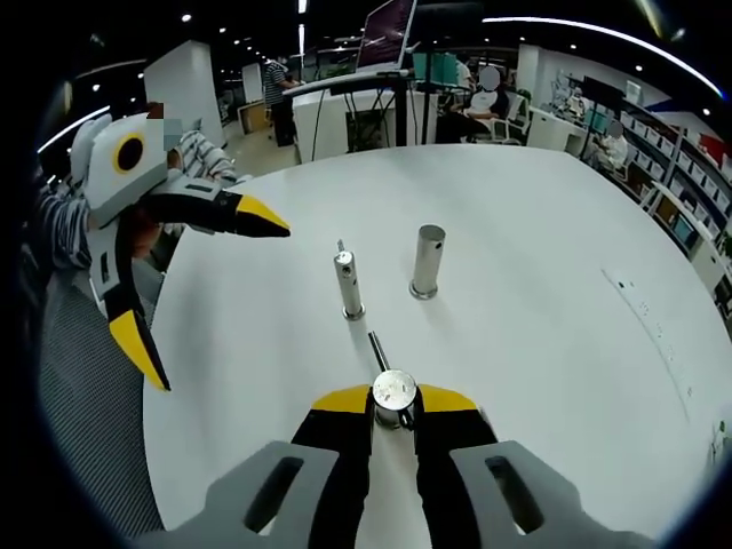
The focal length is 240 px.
[request] Nearer to camera: the spot at [460, 259], or the spot at [388, 391]?
[reply] spot at [388, 391]
[request] What is the distance between the camera and the spot at [243, 133] (cm)?
[reply] 383.7
[request] Which one is closer to the lens, the spot at [404, 402] or the spot at [358, 183], in this image?
[reply] spot at [404, 402]
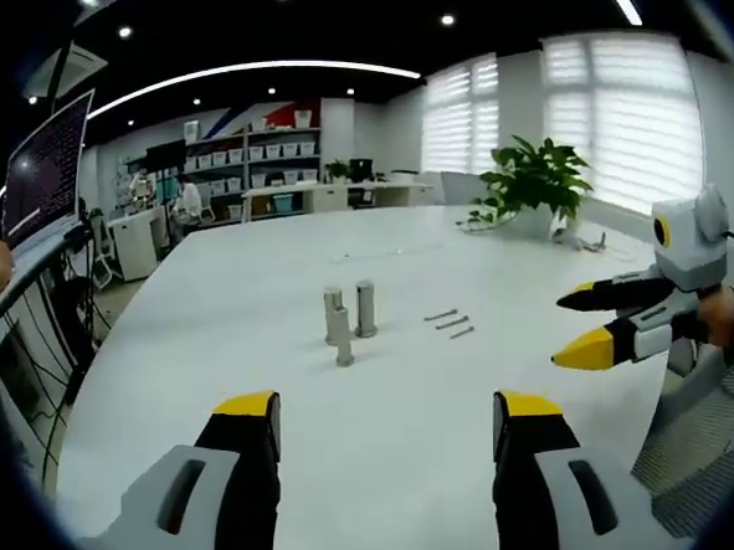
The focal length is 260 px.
[request] Nearer to camera: the spot at [180, 176], or the spot at [508, 130]?
[reply] spot at [508, 130]
[request] What is the distance between the camera and the spot at [391, 178] (cm)?
[reply] 372.3
[request] Which one is closer to the lens, the spot at [321, 412] or the spot at [329, 240], in this image?
[reply] spot at [321, 412]
